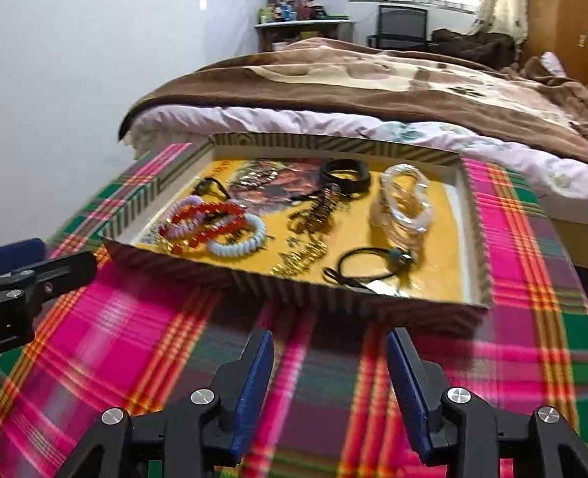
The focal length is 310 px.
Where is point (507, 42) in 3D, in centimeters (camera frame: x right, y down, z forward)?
(160.8, -159.7, 166.2)

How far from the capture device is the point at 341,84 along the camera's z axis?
0.885m

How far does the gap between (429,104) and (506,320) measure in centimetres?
74.2

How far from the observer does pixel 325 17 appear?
7.361 ft

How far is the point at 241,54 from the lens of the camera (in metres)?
2.169

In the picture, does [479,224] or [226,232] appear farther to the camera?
[226,232]

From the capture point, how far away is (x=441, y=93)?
0.821 meters

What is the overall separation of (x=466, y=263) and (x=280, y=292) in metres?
0.155

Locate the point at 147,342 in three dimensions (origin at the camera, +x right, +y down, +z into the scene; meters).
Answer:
(-0.110, 0.074, 0.205)

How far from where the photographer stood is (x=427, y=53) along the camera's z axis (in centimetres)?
150.6

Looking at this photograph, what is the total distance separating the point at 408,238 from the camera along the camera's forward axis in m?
0.242

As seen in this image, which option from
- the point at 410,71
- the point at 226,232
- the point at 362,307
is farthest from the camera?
the point at 410,71

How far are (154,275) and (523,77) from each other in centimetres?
215.7

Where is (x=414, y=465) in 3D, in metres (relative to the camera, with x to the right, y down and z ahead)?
(0.061, 0.121, 0.126)

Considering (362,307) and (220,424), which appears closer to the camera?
(220,424)

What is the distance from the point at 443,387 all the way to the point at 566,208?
0.690m

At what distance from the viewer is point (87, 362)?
0.190 meters

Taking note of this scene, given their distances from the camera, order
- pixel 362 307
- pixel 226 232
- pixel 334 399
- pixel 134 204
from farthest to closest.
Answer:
pixel 134 204 > pixel 226 232 > pixel 362 307 > pixel 334 399

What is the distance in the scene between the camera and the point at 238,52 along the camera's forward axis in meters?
2.120

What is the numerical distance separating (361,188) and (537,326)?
0.211 metres

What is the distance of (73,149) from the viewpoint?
1.138 meters

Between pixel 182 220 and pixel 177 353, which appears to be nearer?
pixel 177 353

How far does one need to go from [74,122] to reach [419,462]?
160.3 centimetres
